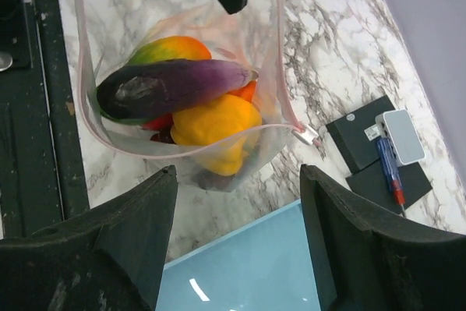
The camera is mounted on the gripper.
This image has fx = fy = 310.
Query: By how much should the gripper move forward to bring its tips level with the purple eggplant located at 137,94?
Result: 8.2 centimeters.
Query: Along the gripper's pointing direction, how far is the fingertip plane from the bag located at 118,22?
Result: 37.3 centimeters.
Query: What lateral offset do the fingertips have to make up to be aligned with the bag?
Result: Left: 20.8 centimeters.
Query: How much reach is still needed along the approach axis to get level with the pepper located at 201,125?
Result: 10.0 centimeters.
Query: need to line the fingers up with the pepper located at 201,125, which way, left or right?
Result: Left.
